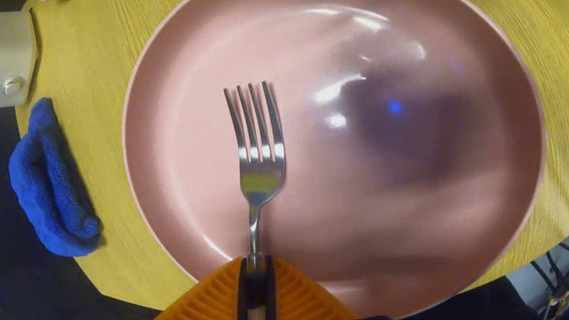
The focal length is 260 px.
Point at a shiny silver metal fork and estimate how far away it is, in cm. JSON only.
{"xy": [261, 155], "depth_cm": 12.2}
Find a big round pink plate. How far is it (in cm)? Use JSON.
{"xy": [393, 69], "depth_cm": 8.9}
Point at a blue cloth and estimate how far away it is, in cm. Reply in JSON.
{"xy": [46, 180], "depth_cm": 18.3}
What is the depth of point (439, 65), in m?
0.080
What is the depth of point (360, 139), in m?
0.104
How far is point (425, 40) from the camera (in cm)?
7.8
